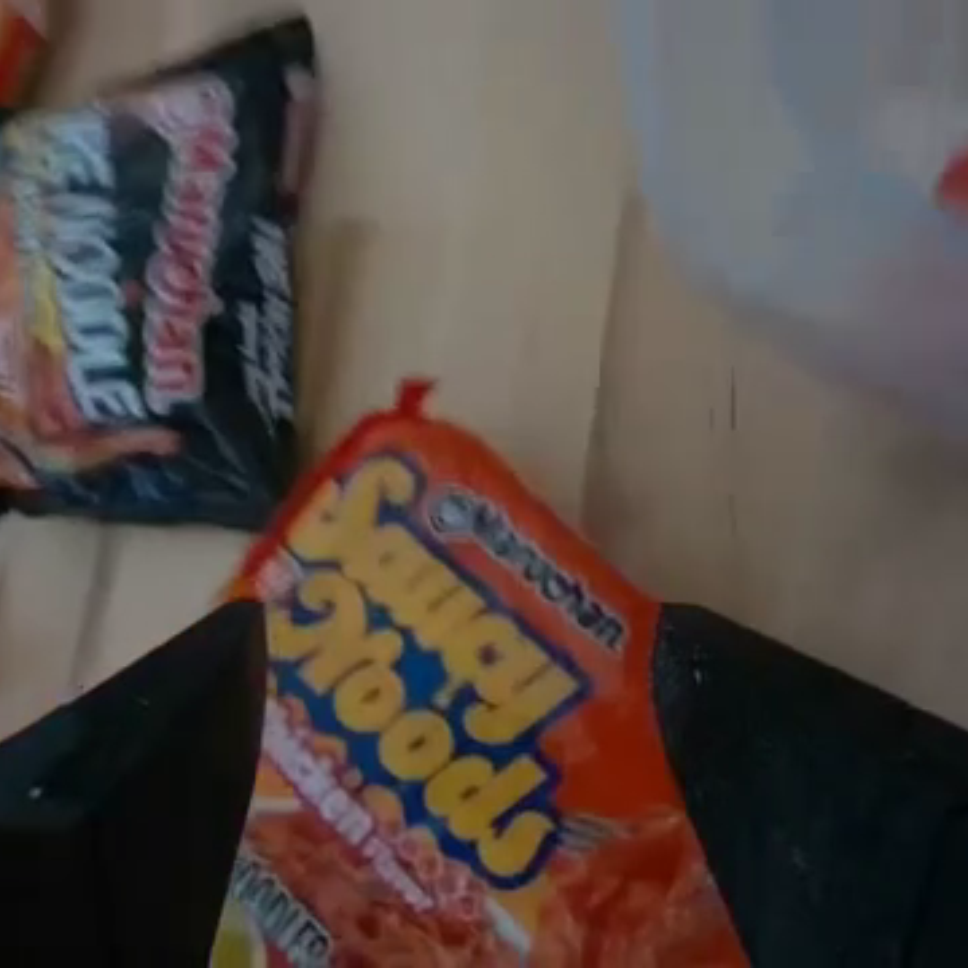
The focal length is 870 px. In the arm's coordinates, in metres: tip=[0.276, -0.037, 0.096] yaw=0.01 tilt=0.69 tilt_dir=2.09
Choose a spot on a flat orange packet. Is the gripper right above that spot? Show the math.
Flat orange packet: pixel (450, 705)
Where the gripper would land: (574, 665)
Error right in the picture ≈ -0.024 m
Error up in the picture ≈ -0.008 m
Picture right, in the arm's axes = (cos(yaw), sin(yaw)) = (cos(0.01), sin(0.01)) = (1.000, 0.010)
Picture up, in the arm's axes = (-sin(yaw), cos(yaw)) = (-0.010, 1.000)
Move = error right × picture right + error up × picture up = -0.024 × (1.000, 0.010) + (-0.008) × (-0.010, 1.000) = (-0.024, -0.008) m
New position = tip + move = (0.276, -0.037) + (-0.024, -0.008) = (0.252, -0.045) m
Length of the move = √((-0.024)² + (-0.008)²) = 0.025 m
Lined up (within 0.02 m)? 0.025 ≥ 0.02, so no
